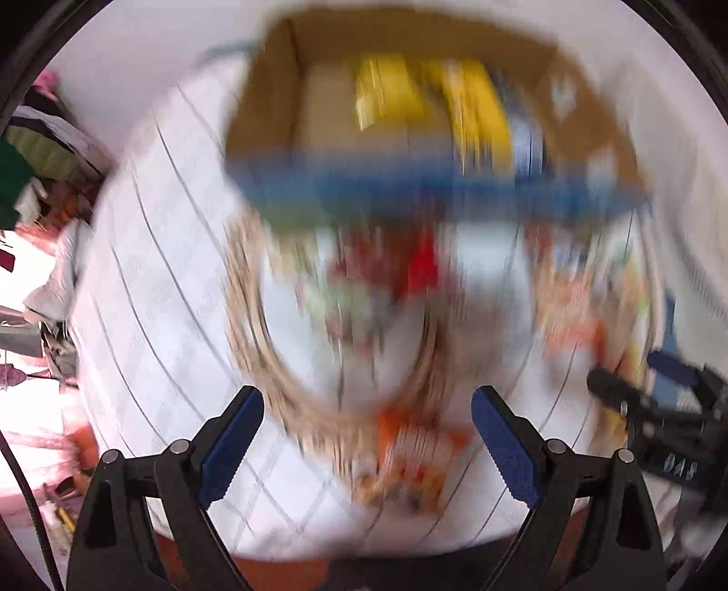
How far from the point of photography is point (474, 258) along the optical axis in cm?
23.4

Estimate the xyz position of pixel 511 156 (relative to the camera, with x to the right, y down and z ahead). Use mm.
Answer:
(134, -139, 207)

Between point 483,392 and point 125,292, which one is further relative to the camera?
point 125,292

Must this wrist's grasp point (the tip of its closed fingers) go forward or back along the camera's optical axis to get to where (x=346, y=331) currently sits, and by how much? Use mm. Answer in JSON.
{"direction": "forward", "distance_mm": 89}

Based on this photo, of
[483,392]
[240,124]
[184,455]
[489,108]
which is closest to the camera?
[184,455]

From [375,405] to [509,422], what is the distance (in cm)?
14.6

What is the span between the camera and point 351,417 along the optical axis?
8.37 inches

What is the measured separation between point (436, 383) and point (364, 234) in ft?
0.446

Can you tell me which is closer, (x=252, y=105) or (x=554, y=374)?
(x=252, y=105)

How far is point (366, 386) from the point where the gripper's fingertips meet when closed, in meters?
0.089

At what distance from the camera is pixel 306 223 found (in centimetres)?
19.5

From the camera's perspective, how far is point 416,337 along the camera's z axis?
0.223 metres

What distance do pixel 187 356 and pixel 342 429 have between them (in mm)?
149

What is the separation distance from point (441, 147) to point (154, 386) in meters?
0.362

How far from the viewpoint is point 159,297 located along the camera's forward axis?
213mm

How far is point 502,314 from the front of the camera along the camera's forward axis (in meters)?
0.227

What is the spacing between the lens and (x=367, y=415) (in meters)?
0.213

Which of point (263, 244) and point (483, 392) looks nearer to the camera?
point (483, 392)

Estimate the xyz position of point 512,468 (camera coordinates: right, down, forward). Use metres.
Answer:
(0.047, 0.052, 0.071)

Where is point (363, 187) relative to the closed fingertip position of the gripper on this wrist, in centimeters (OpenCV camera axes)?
(-0.1, -10.2, 1.8)

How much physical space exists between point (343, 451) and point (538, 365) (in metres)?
0.190

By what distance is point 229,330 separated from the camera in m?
0.213

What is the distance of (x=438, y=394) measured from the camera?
0.217 m

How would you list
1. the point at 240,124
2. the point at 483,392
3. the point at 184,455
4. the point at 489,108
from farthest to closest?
the point at 489,108 > the point at 240,124 > the point at 483,392 > the point at 184,455

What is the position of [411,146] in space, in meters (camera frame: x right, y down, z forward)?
(0.043, -0.153, 0.234)

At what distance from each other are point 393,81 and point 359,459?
14.22 inches

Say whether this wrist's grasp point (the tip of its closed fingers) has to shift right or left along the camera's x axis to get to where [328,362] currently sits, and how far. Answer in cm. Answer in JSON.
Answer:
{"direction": "left", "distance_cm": 2.9}
